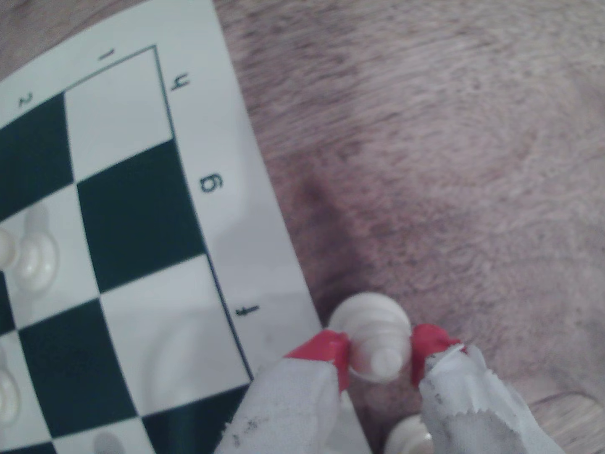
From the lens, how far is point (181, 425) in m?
0.132

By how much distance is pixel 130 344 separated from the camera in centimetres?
13.8

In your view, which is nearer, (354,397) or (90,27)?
(354,397)

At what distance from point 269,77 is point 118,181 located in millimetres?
56

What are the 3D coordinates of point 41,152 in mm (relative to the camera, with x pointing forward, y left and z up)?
(153, 91, 26)

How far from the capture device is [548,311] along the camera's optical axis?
0.135 metres

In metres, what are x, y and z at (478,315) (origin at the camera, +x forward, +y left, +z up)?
(0.136, -0.048, -0.025)

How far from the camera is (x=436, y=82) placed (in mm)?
151

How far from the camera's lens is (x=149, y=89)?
155 millimetres

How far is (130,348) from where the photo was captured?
0.138m

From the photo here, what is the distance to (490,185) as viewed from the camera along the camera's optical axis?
14.4cm

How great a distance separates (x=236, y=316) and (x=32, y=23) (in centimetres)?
15.1

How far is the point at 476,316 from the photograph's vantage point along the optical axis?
0.445 ft

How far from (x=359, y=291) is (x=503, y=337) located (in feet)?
0.141

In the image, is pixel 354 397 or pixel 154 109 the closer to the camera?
pixel 354 397

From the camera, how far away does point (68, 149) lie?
0.499 feet

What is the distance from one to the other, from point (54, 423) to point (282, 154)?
113 millimetres

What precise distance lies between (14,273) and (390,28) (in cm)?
14.4

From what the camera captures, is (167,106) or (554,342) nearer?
(554,342)

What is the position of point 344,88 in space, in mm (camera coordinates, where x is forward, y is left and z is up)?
(152, -12, 42)

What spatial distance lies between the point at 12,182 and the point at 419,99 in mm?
140
